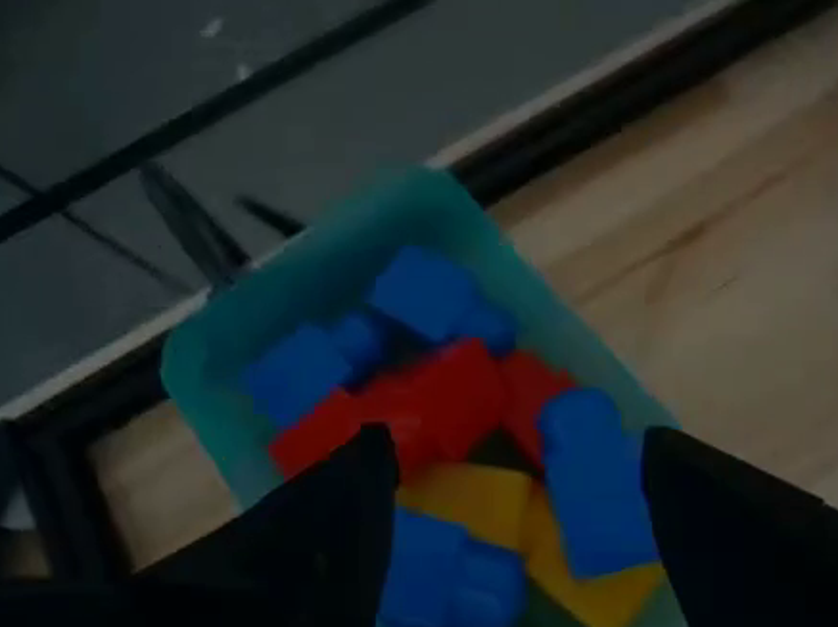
If the yellow block near <606, 601> had been mistakenly moved to exactly where the small blue block near <422, 294> is, which way would it need to go back in the image, right or left?
A. left
B. right
Answer: B. right
With a horizontal ruler's zero at the left edge of the photo, which has the larger reading, the yellow block near <606, 601> or the small blue block near <422, 294>?
A. the small blue block
B. the yellow block
Answer: B. the yellow block
Trimming the picture strip by strip from its top, does the yellow block near <606, 601> survive longer than the small blue block near <422, 294>?
A. no
B. yes
Answer: B. yes
